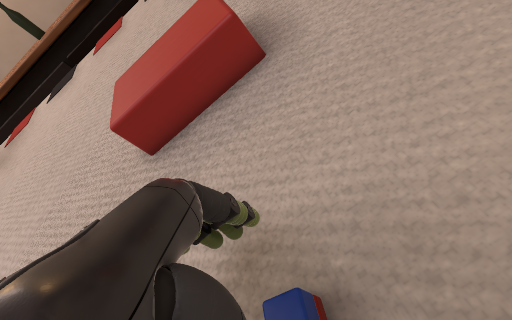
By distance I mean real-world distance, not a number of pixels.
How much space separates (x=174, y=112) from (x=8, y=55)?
3.324 meters

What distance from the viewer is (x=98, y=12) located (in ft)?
6.253

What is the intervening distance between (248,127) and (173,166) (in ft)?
0.427

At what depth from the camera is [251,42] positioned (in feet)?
1.326

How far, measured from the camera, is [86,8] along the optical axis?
1882mm

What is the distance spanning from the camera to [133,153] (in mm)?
518

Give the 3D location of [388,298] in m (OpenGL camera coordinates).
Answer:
(0.082, -0.086, -0.184)

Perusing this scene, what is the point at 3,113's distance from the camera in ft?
6.925

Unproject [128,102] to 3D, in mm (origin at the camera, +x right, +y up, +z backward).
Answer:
(-184, 83, -426)

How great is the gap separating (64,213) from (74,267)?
1.927 feet

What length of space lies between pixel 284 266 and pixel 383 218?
8.5cm

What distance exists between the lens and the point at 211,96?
1.431ft

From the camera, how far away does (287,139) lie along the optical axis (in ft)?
1.016

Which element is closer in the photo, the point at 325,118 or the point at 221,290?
the point at 221,290

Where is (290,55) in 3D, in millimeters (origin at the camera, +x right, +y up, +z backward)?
(45, 137, -387)

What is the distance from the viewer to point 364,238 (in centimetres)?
21.1

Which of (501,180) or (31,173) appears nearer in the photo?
(501,180)

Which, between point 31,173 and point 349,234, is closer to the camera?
point 349,234

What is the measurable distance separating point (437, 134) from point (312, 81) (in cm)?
15.2

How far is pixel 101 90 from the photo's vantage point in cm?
88.4

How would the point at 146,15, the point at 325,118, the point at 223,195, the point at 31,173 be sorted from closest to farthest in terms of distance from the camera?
the point at 223,195, the point at 325,118, the point at 31,173, the point at 146,15

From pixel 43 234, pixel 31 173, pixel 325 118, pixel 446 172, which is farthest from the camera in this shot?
pixel 31 173

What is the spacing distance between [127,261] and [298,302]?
13.2 centimetres
